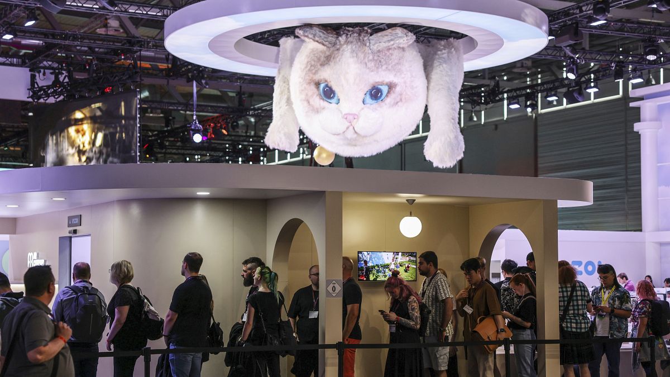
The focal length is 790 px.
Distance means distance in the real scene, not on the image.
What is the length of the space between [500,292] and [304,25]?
426 cm

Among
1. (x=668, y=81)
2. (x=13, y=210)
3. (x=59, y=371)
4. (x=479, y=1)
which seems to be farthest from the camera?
(x=668, y=81)

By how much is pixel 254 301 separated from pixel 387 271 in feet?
9.28

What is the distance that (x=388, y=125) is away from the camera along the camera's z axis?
23.1 feet

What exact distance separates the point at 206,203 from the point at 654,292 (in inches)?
203

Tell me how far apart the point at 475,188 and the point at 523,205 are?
1.02m

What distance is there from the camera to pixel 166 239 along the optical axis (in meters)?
9.29

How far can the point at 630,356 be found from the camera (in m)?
9.60

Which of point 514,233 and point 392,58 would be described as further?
point 514,233

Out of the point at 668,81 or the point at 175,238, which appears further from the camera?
the point at 668,81

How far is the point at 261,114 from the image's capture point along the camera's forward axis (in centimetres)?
2242

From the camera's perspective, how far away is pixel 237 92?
21.9 m

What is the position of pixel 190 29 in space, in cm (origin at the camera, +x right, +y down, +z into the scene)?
(-124, -136, 676)

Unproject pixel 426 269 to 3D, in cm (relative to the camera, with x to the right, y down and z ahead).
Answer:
(99, 87, 848)

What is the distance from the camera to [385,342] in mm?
9828

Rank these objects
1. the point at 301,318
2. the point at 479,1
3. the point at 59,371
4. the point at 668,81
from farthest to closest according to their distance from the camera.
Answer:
the point at 668,81 > the point at 301,318 > the point at 479,1 > the point at 59,371

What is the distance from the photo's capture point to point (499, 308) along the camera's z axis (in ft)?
26.7

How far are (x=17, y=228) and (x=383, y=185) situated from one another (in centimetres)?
791

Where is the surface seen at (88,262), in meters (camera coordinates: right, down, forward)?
(-3.45, 1.03, 11.02)

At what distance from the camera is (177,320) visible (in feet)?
23.2

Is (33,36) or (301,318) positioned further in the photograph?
(33,36)

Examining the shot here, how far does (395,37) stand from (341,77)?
580 millimetres

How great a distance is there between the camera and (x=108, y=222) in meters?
9.76
